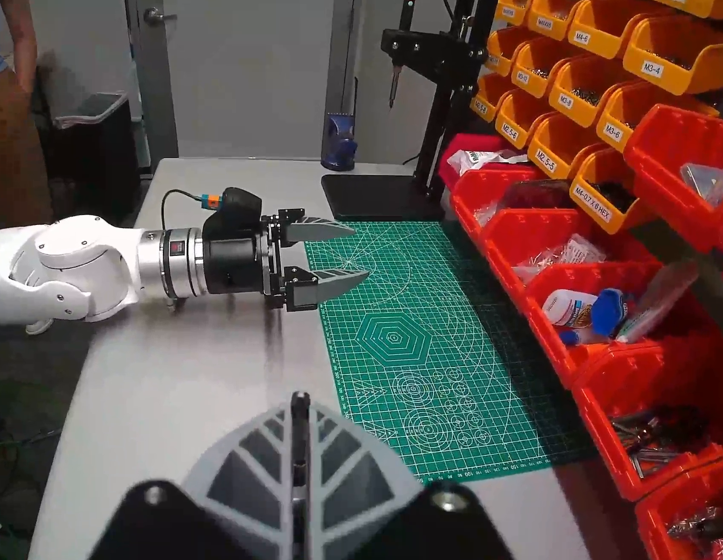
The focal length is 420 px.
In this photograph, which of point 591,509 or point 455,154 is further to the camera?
point 455,154

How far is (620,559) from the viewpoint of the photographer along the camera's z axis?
13.47 inches

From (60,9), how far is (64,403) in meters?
1.887

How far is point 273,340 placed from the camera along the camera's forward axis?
1.562ft

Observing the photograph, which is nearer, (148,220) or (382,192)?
(148,220)

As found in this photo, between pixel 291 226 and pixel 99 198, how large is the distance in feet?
6.722

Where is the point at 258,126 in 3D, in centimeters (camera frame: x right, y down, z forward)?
(-56.4, -87.2, 227.3)

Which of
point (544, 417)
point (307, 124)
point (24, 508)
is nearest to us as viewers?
point (544, 417)

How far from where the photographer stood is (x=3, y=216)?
116.3 cm

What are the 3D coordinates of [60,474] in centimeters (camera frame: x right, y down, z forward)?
(-26.6, 17.4, 30.9)

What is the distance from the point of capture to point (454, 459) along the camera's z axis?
0.399 m

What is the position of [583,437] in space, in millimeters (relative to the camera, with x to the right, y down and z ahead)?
(244, 168, 443)

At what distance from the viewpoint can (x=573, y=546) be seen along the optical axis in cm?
34.9

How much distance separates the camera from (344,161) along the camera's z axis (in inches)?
32.67

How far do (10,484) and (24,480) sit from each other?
4.5 cm

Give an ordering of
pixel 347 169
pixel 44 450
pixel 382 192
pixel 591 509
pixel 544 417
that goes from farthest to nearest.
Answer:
pixel 44 450 → pixel 347 169 → pixel 382 192 → pixel 544 417 → pixel 591 509

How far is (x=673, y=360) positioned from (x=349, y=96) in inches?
87.99

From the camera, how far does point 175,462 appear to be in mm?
343

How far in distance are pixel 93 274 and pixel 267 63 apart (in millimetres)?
2044

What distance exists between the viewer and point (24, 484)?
99.6 centimetres

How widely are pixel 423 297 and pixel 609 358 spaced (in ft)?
0.920

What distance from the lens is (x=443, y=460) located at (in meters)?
0.397

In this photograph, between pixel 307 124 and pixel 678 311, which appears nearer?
pixel 678 311
